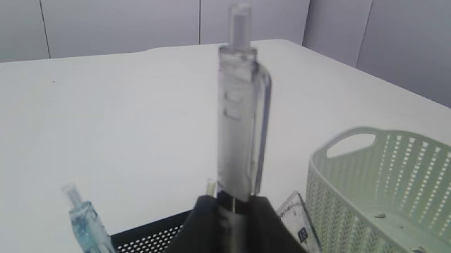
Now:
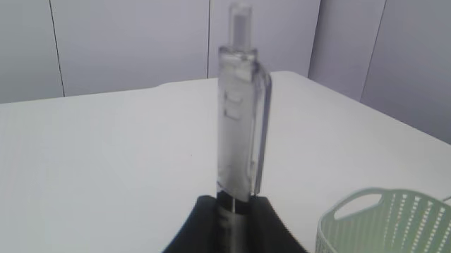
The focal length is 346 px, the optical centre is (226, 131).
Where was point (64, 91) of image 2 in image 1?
[50, 54]
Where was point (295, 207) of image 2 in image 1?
[286, 159]
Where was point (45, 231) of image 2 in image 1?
[25, 177]
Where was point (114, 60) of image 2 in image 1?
[102, 23]
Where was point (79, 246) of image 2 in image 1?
[61, 191]
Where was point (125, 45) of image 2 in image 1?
[113, 7]
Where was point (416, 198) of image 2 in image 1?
[411, 139]
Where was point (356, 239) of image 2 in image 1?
[348, 181]
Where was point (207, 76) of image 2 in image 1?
[200, 42]
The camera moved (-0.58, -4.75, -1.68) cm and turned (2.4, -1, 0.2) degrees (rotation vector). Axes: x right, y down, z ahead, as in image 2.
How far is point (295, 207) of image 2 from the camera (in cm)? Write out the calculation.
Same point in image 1: (286, 159)
Lens distortion: small
Without the rotation = (286, 159) rotated by (-2.4, 1, -0.2) degrees = (293, 174)
Disparity in y = 174 - 207 = -33 px
Pixels from centre = 174 - 131 = 43 px
Depth = (focal length * move down - pixels from centre * move ahead) / disparity = (346 * (-4.75) - 43 * (-1.68)) / (-33) = (-1643.5 - (-72.24)) / (-33) = -1571.26 / (-33) = 47.6 cm
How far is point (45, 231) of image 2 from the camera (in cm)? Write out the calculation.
Same point in image 1: (25, 177)
Lens distortion: small
Without the rotation = (25, 177) rotated by (-2.4, 1, -0.2) degrees = (32, 192)
Disparity in y = 192 - 231 = -39 px
Pixels from centre = 192 - 131 = 61 px
Depth = (focal length * move down - pixels from centre * move ahead) / disparity = (346 * (-4.75) - 61 * (-1.68)) / (-39) = (-1643.5 - (-102.48)) / (-39) = -1541.02 / (-39) = 39.5 cm
